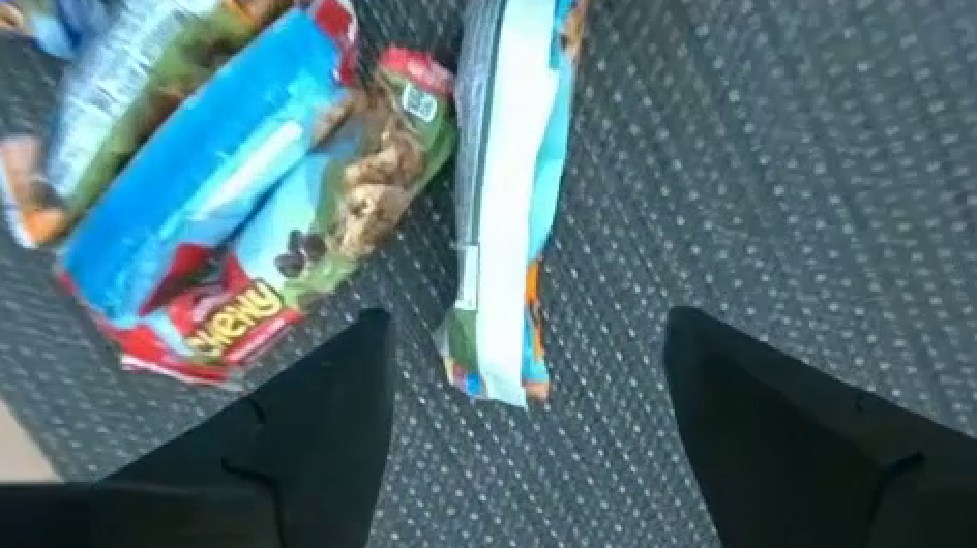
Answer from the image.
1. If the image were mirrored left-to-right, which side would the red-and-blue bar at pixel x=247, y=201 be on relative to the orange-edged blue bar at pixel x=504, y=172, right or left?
Right
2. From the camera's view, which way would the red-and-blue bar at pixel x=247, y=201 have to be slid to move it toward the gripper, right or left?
Right
